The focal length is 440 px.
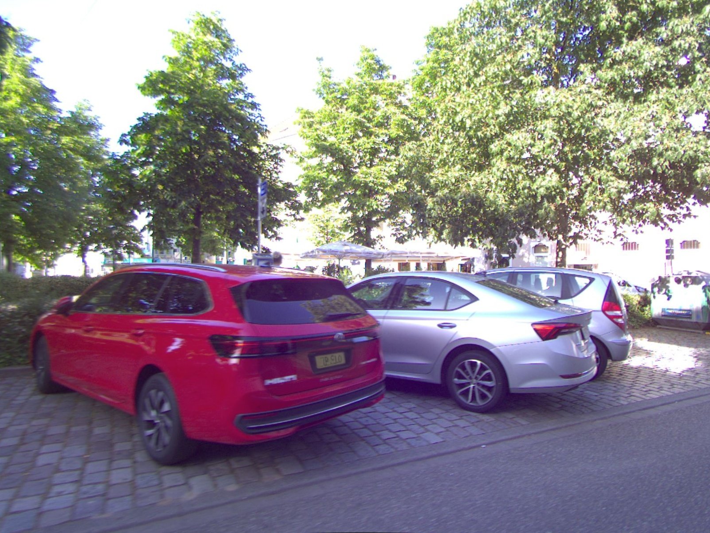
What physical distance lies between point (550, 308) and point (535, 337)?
348mm

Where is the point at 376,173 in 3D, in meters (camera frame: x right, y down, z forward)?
(0.89, -3.72, 18.14)

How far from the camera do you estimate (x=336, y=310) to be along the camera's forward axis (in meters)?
3.52

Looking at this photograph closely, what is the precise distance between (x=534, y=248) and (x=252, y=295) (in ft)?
111

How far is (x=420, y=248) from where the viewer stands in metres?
18.1

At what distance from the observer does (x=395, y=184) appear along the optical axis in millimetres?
18218

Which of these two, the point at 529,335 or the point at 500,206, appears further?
the point at 500,206

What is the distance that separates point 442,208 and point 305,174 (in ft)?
32.4

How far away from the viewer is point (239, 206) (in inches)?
506

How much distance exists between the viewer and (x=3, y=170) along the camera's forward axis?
810 inches

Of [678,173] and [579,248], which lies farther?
[579,248]

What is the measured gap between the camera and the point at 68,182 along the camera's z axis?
2309 cm

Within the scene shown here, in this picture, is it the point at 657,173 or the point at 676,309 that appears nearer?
the point at 657,173

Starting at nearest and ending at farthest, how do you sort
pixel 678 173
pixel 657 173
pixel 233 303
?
pixel 233 303 → pixel 678 173 → pixel 657 173

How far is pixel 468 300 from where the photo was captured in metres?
4.76

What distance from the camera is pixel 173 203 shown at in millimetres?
12235

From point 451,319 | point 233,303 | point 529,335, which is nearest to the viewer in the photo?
point 233,303

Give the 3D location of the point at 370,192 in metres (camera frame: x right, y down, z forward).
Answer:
(0.77, -3.46, 21.17)

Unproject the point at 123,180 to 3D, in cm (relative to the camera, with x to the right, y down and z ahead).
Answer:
(-704, -250, 1348)

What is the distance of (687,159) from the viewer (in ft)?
26.8

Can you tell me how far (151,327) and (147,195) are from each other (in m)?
11.1

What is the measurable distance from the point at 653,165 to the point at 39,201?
82.8 feet

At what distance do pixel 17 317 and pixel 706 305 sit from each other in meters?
15.2
